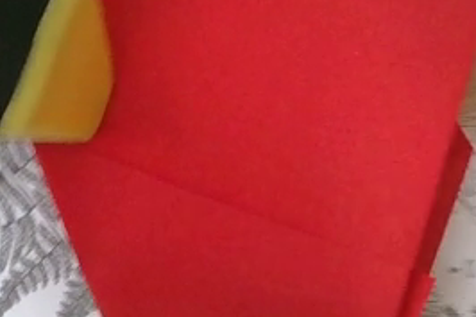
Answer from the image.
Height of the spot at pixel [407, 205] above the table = 1 in
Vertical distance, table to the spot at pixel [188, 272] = 1 in
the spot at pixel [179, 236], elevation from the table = 1 in
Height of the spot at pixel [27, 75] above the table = 3 in
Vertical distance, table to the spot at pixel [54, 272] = 0 in
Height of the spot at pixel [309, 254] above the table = 1 in
